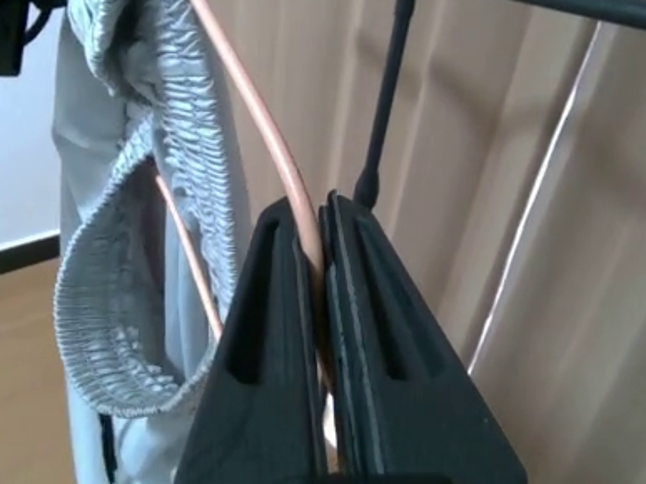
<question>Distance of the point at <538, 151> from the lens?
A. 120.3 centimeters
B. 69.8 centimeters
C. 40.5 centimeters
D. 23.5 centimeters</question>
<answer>B. 69.8 centimeters</answer>
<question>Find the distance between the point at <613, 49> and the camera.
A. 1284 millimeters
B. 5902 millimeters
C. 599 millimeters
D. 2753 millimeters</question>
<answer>C. 599 millimeters</answer>
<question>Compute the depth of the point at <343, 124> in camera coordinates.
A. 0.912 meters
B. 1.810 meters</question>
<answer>A. 0.912 meters</answer>
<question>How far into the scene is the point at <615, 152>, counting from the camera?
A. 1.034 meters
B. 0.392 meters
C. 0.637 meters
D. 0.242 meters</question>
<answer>C. 0.637 meters</answer>
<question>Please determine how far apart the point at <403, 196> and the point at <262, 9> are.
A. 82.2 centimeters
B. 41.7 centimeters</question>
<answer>B. 41.7 centimeters</answer>
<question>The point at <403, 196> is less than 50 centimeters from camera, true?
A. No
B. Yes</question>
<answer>A. No</answer>
